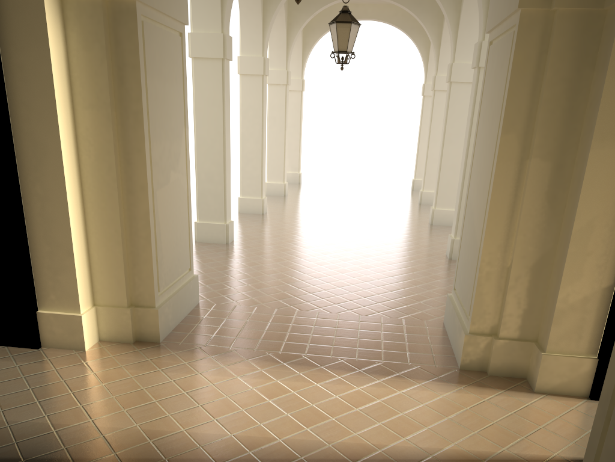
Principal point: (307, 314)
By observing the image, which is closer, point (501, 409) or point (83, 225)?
point (501, 409)

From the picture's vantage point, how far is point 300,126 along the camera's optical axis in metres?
21.2

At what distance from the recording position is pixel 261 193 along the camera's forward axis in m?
14.6

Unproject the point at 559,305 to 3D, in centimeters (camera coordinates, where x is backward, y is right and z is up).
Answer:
(-520, 249, 10)

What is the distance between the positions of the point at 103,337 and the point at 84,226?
52.1 inches

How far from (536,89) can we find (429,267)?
17.2ft

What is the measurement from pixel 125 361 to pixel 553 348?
453 centimetres

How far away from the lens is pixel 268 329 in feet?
22.3

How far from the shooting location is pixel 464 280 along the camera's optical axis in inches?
249

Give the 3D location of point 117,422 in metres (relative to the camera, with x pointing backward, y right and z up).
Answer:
(-4.64, -1.68, -0.95)

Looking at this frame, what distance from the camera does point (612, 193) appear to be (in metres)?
4.79

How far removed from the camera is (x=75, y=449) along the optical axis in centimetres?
425

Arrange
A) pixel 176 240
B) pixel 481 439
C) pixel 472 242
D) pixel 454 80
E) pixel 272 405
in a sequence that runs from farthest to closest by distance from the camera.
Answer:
1. pixel 454 80
2. pixel 176 240
3. pixel 472 242
4. pixel 272 405
5. pixel 481 439

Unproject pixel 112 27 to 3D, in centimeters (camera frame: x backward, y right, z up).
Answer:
(-518, -192, 283)

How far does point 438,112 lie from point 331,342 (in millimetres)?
13012

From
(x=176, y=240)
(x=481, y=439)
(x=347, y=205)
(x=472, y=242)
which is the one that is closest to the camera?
(x=481, y=439)

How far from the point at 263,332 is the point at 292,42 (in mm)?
13375

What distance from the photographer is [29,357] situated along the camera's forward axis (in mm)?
5779

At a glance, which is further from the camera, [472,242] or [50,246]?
[472,242]

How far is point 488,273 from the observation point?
557 cm

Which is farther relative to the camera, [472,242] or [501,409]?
[472,242]

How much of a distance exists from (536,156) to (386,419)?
9.46 ft

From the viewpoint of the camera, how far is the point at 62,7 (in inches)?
200
